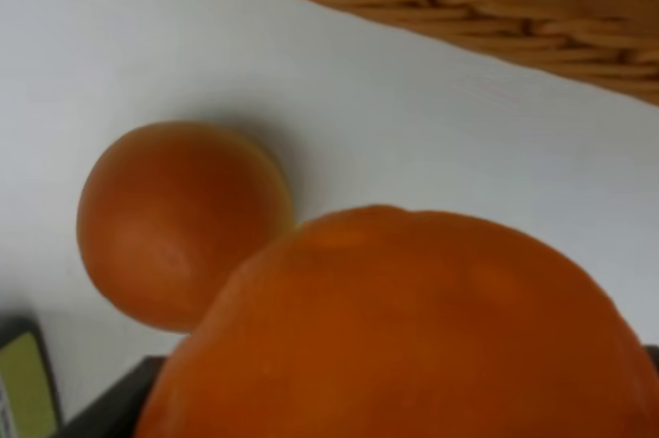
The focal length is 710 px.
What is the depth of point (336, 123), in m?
0.251
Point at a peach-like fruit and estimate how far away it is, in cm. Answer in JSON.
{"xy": [179, 220], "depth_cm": 20.2}
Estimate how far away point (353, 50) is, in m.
0.247
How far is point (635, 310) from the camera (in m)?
0.261
